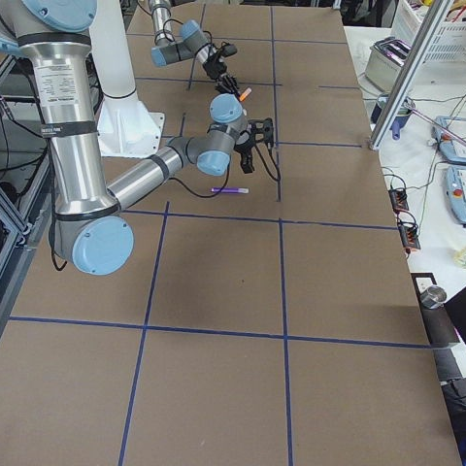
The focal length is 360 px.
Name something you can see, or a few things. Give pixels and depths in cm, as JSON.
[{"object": "silver white toaster", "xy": [387, 56], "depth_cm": 175.7}, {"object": "dark blue pot with lid", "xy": [402, 120], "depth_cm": 164.0}, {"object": "aluminium frame post", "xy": [406, 89], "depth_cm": 120.5}, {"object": "small metal cup", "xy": [433, 297], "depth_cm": 108.5}]
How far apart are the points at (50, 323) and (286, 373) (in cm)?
67.6
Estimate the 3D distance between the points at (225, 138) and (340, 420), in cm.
75.7
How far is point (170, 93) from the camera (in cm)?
165.2
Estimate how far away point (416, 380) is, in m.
0.94
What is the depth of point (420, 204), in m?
1.41
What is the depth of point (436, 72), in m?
1.95
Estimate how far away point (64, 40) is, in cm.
56.2
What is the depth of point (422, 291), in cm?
109.8
